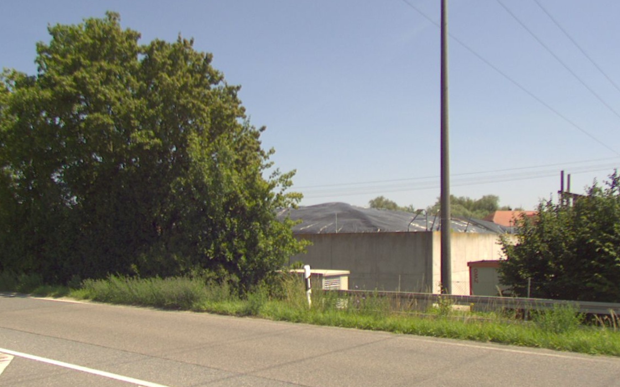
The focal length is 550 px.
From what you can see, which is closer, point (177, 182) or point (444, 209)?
point (177, 182)

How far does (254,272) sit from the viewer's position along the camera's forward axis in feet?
46.3

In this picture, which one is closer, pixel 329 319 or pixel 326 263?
pixel 329 319

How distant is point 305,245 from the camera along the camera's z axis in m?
14.7

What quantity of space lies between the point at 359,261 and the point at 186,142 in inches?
567

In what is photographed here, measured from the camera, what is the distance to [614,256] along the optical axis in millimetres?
15303

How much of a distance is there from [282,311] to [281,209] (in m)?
4.62

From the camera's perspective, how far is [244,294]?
541 inches

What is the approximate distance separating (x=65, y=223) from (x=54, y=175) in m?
1.59

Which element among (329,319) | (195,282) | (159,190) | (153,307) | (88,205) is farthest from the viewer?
(88,205)

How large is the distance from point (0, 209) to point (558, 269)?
2024 centimetres

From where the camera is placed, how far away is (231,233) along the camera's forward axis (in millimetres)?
14742

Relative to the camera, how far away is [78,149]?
16479 millimetres

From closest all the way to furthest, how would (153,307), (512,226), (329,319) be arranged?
(329,319) → (153,307) → (512,226)

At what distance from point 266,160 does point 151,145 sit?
316 centimetres

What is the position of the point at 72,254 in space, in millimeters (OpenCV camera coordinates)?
(-7993, 1961, 17836)

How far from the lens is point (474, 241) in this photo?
1237 inches

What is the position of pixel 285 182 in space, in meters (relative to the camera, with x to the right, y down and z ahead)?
(-0.69, -0.26, 14.67)

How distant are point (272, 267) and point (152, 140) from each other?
4842mm

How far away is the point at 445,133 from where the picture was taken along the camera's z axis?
19.7 metres

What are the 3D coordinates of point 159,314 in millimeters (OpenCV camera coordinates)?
(-3354, 2600, 11853)

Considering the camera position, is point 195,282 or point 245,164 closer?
point 195,282

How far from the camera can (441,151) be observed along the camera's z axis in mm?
19660
